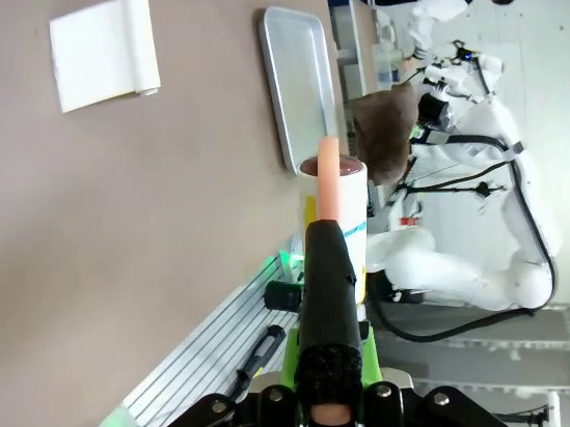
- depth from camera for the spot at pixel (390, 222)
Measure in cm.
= 215.6
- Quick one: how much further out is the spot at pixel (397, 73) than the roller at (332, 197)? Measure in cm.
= 190.6
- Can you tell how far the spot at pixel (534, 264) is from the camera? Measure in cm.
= 77.8
